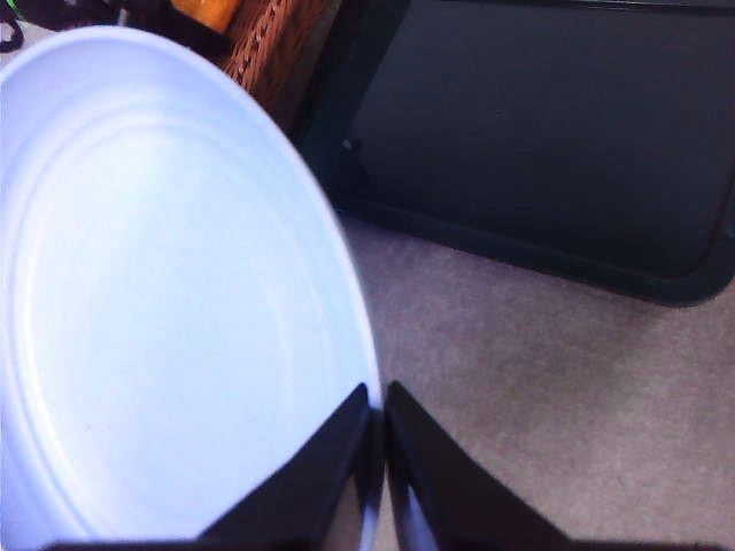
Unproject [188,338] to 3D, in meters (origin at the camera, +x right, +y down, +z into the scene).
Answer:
(-0.063, 0.022, 0.175)

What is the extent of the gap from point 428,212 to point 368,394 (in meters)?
0.202

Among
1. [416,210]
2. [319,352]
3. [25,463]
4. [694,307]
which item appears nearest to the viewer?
[319,352]

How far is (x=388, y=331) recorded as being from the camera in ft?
0.989

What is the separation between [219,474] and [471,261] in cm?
17.4

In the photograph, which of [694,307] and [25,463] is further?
[694,307]

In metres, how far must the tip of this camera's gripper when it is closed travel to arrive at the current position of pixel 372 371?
0.011

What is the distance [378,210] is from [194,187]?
0.165 metres

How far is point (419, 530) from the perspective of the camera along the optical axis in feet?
0.261

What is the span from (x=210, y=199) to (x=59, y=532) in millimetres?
150

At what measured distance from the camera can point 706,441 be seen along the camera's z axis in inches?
8.94

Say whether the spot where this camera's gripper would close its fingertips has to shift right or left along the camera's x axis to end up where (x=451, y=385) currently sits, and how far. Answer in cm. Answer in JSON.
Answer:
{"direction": "right", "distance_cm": 3.9}

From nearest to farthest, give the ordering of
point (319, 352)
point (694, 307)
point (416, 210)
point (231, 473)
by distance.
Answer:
point (319, 352) → point (231, 473) → point (694, 307) → point (416, 210)

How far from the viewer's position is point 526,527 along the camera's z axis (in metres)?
0.067

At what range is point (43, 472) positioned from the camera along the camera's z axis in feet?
0.705

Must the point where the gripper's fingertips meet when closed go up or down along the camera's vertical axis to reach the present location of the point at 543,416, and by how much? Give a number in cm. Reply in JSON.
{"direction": "down", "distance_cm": 4.1}

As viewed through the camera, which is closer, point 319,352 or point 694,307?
point 319,352

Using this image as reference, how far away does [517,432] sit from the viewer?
0.259m

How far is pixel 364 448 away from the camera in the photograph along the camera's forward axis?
9.8 cm

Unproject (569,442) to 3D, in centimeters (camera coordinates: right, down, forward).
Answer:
(9.2, 8.1, 24.9)

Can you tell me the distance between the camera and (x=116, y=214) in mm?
182

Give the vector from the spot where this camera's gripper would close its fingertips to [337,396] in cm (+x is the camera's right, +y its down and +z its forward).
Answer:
(-1.2, 0.4, 1.8)

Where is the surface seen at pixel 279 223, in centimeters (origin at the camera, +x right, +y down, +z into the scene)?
(-2.8, -1.4, 14.8)

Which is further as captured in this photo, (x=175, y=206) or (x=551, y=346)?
(x=551, y=346)

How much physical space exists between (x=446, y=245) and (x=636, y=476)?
0.146 metres

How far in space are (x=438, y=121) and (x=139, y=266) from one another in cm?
20.0

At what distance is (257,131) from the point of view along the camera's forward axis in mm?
139
